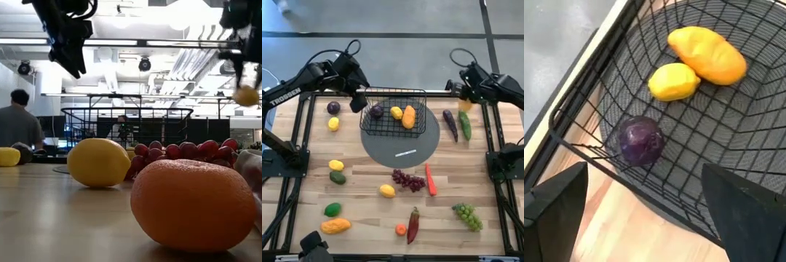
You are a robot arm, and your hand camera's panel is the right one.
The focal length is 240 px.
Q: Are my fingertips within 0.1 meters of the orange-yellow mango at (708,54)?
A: No.
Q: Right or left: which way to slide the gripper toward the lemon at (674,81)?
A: Confirmed: right.
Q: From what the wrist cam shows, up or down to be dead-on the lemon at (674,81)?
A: That's a move up.
